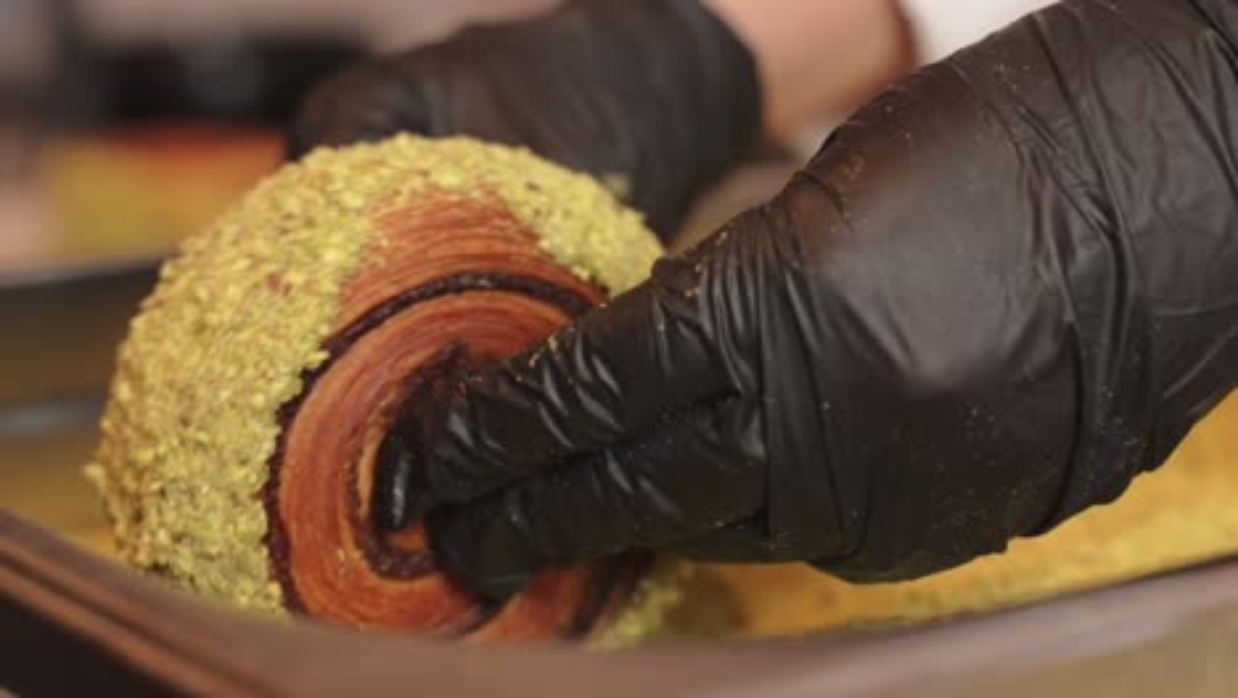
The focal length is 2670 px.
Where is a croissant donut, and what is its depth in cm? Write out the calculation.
Pixel: (342, 366)
Edge pixels: (167, 577), (538, 159)
Span in pixels = sqrt((538 - 167)^2 + (577 - 159)^2) = 559 px
Actual span: about 9.8 cm
Depth = focal length * actual span / span in pixels = 2670 * 9.8 / 559 = 46.8 cm
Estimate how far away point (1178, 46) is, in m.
0.46
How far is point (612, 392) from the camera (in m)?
0.44
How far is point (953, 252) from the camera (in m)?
0.44
